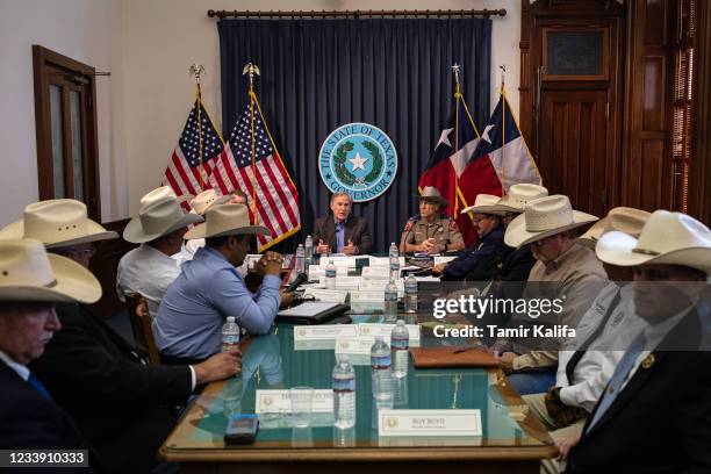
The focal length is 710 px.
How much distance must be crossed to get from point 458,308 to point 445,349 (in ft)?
3.50

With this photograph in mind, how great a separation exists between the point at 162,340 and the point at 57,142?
11.4 feet

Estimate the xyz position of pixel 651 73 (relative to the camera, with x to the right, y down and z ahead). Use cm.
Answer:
(261, -144, 631)

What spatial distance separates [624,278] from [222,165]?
4866 mm

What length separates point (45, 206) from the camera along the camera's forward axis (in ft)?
8.82

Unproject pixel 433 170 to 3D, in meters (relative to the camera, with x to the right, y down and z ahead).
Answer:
(0.74, -0.63, 6.76)

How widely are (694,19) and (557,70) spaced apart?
5.06 ft

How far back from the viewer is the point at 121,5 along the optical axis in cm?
697

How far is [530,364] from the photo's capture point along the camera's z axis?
9.59ft

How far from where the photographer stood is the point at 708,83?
4895mm

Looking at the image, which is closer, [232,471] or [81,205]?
[232,471]

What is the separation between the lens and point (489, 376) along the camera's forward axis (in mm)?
2215

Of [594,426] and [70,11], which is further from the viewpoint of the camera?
[70,11]

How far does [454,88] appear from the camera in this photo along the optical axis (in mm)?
6871

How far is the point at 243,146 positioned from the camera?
670 cm

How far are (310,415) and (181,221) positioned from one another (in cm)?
171

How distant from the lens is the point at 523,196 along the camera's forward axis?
4090 millimetres

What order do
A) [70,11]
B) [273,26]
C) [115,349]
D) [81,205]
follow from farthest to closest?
[273,26]
[70,11]
[81,205]
[115,349]

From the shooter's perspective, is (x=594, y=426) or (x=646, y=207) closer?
(x=594, y=426)

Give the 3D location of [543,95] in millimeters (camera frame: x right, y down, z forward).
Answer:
(1817, -1367, 6914)

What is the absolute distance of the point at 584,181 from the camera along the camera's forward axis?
7.07 m

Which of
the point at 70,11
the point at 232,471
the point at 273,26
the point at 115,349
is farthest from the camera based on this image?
the point at 273,26

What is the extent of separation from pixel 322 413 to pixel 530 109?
558 cm
